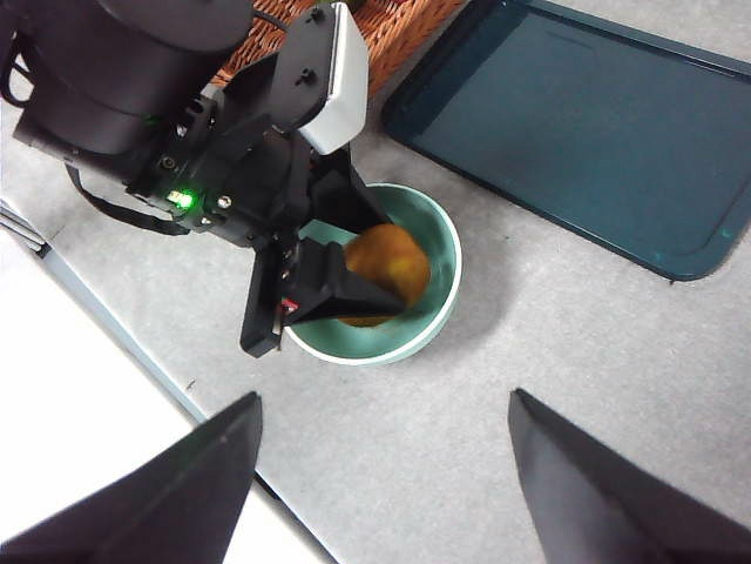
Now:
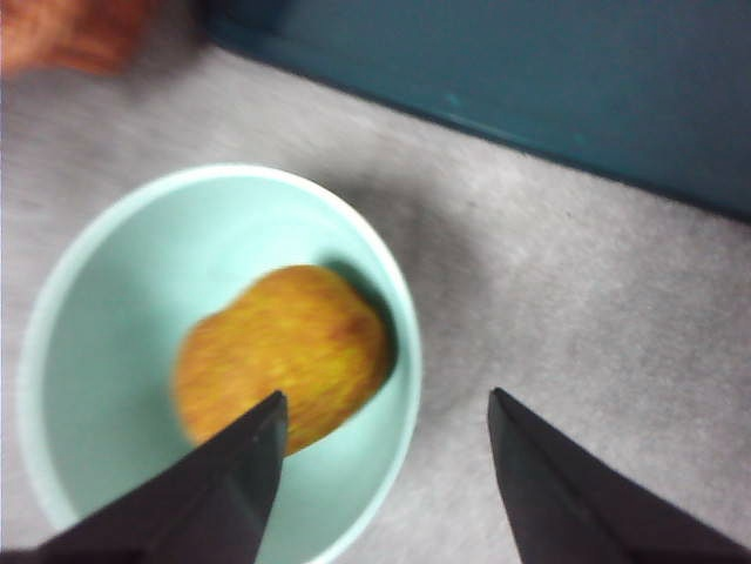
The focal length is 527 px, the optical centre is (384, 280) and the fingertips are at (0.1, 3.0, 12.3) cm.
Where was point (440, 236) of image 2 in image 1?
[486, 250]
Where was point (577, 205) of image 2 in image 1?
[563, 247]
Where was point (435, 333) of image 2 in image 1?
[472, 298]
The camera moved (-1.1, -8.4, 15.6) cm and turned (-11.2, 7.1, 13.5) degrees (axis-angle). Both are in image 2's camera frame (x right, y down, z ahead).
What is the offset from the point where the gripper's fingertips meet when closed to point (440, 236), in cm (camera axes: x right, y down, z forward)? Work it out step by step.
Match in image 1: (486, 250)
Lens distortion: small
Corrected for the turn = (486, 250) rotated by (11.2, -7.1, -13.5) degrees = (400, 130)
Parallax in y = 130 − 236 = -106 px
Pixels from centre = 130 − 280 = -150 px
Depth = (focal length × move down − pixels from centre × move ahead) ÷ parallax = (527 × (-8.4) − (-150) × 15.6) ÷ (-106) = (-4426.8 − (-2340)) ÷ (-106) = -2086.8 ÷ (-106) = 19.7 cm
Right of the camera = (x − centre x) × depth ÷ focal length = (440 − 384) × 19.7 ÷ 527 = 2.1 cm
Down from the camera = (y − centre y) × depth ÷ focal length = (236 − 280) × 19.7 ÷ 527 = -1.6 cm
From the fingertips = (right, down, depth) − fingertips = (2.1, -1.6, 19.7) − (0.1, 3.0, 12.3) = (2.0, -4.6, 7.4) cm
Would closing now pinch that exact spot? no
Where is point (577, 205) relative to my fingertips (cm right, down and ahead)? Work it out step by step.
Match in image 1: (563, 247)
Lens distortion: small
Corrected for the turn = (563, 247) rotated by (11.2, -7.1, -13.5) degrees = (474, 110)
Parallax in x = 474 − 577 = -103 px
Pixels from centre = 474 − 384 = 90 px
Depth = (focal length × move right − pixels from centre × move ahead) ÷ parallax = (527 × (-1.1) − 90 × 15.6) ÷ (-103) = (-579.7 − 1404) ÷ (-103) = -1983.7 ÷ (-103) = 19.3 cm
Right of the camera = (x − centre x) × depth ÷ focal length = (577 − 384) × 19.3 ÷ 527 = 7.1 cm
Down from the camera = (y − centre y) × depth ÷ focal length = (205 − 280) × 19.3 ÷ 527 = -2.7 cm
From the fingertips = (right, down, depth) − fingertips = (7.1, -2.7, 19.3) − (0.1, 3.0, 12.3) = (7.0, -5.7, 7.0) cm
Would closing now pinch that exact spot? no
